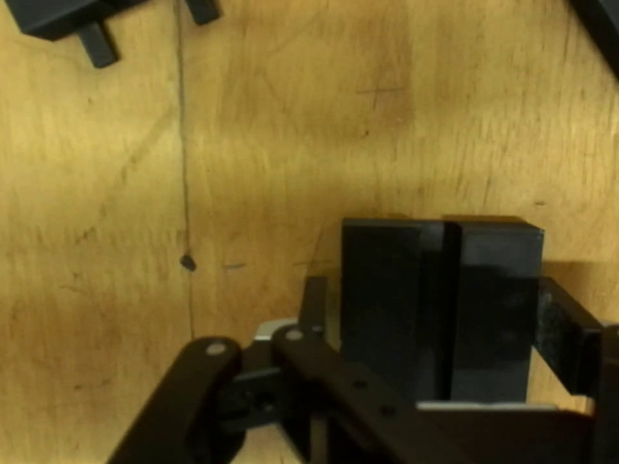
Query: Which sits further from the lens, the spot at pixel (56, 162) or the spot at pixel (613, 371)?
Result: The spot at pixel (56, 162)
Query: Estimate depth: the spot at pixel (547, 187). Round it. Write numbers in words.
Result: Fifteen centimetres
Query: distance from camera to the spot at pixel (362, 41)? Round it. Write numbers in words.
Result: Fifteen centimetres
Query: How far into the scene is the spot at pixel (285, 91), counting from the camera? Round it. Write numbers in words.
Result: Fifteen centimetres
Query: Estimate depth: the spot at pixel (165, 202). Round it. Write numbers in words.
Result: Seventeen centimetres
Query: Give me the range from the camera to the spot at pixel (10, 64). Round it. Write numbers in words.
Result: Sixteen centimetres
